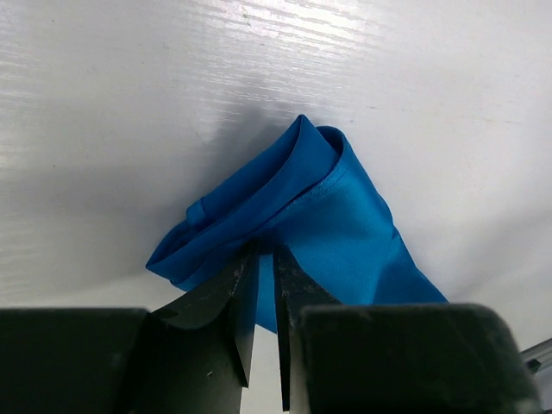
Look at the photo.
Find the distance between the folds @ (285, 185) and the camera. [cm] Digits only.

12.7

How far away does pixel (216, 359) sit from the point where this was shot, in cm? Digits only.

6.9

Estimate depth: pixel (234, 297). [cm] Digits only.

9.0

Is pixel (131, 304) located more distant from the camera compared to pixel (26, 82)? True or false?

True

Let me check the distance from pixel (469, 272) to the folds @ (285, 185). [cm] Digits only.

22.2

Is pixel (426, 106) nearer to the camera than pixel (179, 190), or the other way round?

pixel (179, 190)

